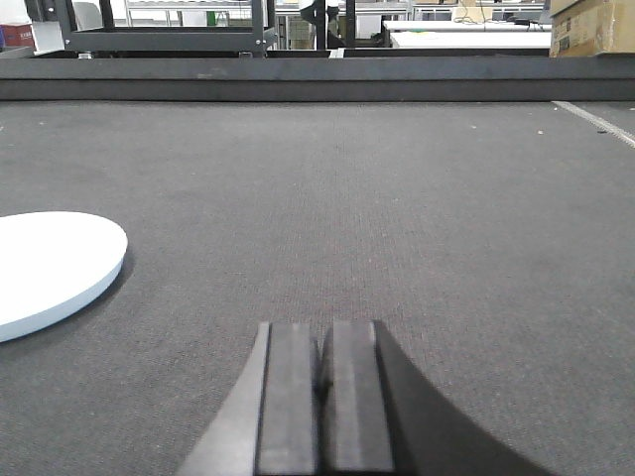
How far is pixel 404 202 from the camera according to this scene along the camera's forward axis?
21.14 inches

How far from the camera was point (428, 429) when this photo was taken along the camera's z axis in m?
0.077

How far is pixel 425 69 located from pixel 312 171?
502 millimetres

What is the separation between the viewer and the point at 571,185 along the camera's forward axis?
0.573 metres

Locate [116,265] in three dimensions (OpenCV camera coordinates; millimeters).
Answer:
(-158, 34, 390)

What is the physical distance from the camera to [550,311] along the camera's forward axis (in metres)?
0.352

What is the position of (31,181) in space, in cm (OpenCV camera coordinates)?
(-35.6, -5.0, 61.7)

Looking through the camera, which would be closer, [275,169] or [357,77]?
[275,169]

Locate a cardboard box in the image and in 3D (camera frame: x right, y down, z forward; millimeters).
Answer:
(591, 25), at (574, -411, 1032)

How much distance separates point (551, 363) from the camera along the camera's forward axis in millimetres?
302

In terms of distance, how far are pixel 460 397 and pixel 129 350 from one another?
0.207 meters

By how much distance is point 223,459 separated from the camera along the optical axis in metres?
0.074

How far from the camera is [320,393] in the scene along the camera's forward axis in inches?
3.71

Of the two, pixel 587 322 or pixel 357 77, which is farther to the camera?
pixel 357 77

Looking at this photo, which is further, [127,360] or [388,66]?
[388,66]

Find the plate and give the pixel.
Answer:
[45, 269]

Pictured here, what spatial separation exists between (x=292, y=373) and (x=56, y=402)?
246 mm

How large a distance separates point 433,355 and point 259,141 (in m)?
0.536

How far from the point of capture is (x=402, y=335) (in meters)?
0.334
